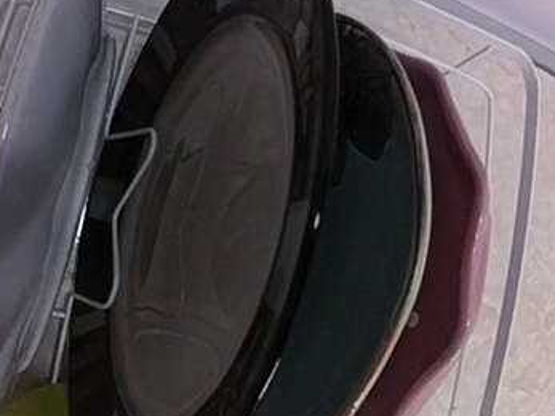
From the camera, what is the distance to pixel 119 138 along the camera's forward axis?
27.6 centimetres

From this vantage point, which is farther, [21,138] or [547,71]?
[547,71]

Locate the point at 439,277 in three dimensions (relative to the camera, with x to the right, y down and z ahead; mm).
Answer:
(52, 22, 176)

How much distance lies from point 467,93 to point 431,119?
26.1cm

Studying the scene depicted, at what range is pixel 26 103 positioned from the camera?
0.101m

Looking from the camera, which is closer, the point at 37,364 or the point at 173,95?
the point at 173,95

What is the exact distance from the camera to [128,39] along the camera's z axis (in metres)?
0.322

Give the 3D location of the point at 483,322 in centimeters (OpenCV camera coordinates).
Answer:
(16.1, 8.9, 41.6)

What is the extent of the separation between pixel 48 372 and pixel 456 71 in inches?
14.14

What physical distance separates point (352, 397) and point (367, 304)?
0.027 meters

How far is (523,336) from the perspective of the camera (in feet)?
1.422

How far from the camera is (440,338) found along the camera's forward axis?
0.173m

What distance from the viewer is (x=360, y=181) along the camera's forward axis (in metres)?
0.167

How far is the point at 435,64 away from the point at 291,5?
0.291m

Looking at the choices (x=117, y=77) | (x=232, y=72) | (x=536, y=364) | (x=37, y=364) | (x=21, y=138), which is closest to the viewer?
(x=21, y=138)

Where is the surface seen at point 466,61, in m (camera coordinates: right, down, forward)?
(0.152, -0.116, 0.425)

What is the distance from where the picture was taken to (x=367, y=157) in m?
0.168

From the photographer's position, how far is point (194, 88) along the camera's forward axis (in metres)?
0.215

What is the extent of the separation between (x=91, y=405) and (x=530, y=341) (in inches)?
14.25

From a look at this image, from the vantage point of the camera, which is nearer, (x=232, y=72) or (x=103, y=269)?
(x=232, y=72)

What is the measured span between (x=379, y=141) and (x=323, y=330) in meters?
0.058

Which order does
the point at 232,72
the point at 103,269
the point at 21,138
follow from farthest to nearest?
the point at 103,269 > the point at 232,72 > the point at 21,138

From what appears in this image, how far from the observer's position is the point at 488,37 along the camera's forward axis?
442 mm
